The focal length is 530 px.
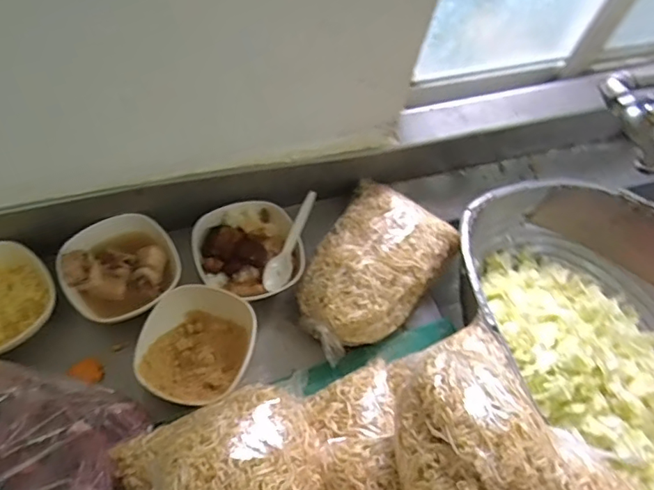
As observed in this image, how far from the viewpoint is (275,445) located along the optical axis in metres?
0.457

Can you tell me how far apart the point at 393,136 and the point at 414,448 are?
411 mm

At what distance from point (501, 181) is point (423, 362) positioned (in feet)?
1.540

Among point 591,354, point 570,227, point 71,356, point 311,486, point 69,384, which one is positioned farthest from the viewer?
point 570,227

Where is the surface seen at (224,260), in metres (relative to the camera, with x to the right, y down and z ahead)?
(-0.130, 0.020, 0.660)

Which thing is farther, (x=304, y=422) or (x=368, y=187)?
(x=368, y=187)

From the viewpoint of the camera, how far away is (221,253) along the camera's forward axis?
658mm

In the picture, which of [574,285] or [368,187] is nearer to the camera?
[368,187]

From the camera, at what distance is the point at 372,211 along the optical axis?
698mm

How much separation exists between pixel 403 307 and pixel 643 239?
17.76 inches

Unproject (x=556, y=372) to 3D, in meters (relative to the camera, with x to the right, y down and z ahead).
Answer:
(0.282, 0.158, 0.674)

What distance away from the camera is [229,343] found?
62.9 centimetres

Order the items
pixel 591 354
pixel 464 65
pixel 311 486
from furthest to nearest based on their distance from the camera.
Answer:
pixel 464 65 > pixel 591 354 > pixel 311 486

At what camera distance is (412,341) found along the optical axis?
0.666m

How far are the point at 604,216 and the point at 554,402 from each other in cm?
34.2

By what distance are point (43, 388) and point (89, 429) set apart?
67 mm

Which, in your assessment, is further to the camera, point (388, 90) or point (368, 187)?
point (368, 187)

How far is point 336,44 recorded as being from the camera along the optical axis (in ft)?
2.139

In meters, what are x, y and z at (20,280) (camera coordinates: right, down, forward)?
(-0.380, 0.044, 0.628)

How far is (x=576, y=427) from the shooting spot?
2.176 ft

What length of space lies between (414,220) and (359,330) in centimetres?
16.4

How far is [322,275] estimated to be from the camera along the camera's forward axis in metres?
0.642

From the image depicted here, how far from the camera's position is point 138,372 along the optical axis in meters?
0.580
